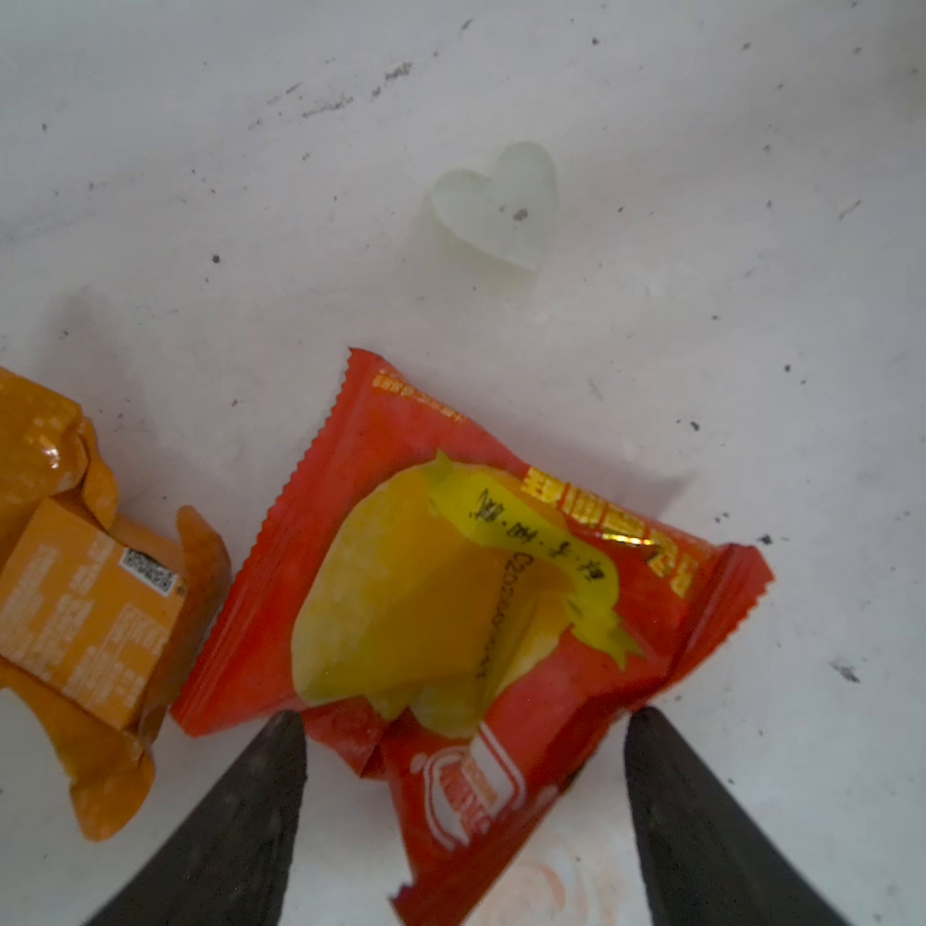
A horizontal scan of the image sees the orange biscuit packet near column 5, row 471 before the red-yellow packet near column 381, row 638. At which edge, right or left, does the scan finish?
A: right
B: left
A

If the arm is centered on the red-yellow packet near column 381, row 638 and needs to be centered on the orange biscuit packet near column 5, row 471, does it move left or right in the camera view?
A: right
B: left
B

